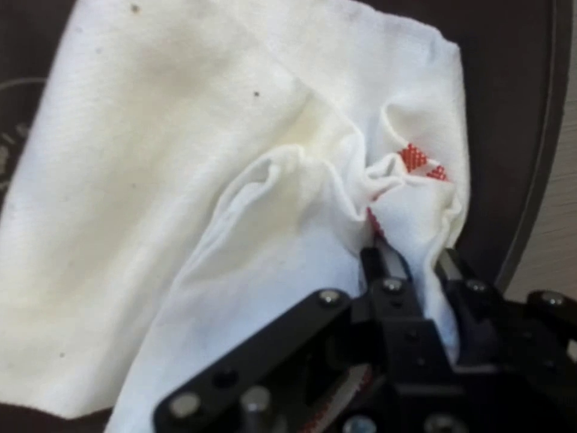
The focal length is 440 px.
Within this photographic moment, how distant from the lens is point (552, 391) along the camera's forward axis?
76 mm

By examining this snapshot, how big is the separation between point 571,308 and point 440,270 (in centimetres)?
3.9

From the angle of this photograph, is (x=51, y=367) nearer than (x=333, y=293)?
No

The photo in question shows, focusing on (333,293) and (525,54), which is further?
(525,54)

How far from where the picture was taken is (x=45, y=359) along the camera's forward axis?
17.0 centimetres

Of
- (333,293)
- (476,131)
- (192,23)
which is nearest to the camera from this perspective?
(333,293)

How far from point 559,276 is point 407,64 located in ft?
0.594

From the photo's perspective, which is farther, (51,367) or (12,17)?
(51,367)

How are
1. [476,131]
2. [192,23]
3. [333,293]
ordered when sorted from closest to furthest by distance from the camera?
[333,293], [192,23], [476,131]

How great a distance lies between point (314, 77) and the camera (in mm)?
167

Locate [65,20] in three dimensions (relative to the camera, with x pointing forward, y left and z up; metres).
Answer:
(0.143, 0.068, 0.061)

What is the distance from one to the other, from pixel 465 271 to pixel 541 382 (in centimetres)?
6.0

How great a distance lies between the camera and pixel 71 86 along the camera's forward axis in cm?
14.6

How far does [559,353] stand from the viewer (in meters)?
0.089

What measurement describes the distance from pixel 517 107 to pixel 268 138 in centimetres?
11.0

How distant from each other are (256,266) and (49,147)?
0.261 ft

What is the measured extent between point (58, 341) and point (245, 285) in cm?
7.1

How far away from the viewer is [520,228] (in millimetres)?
213

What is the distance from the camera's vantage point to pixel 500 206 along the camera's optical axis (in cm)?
20.7

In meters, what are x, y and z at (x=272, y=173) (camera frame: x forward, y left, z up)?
(0.162, 0.006, 0.016)

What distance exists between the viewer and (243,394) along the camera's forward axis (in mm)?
89

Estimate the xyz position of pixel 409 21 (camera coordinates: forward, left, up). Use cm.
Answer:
(16.8, -4.7, 7.6)

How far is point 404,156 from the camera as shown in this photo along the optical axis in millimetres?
173
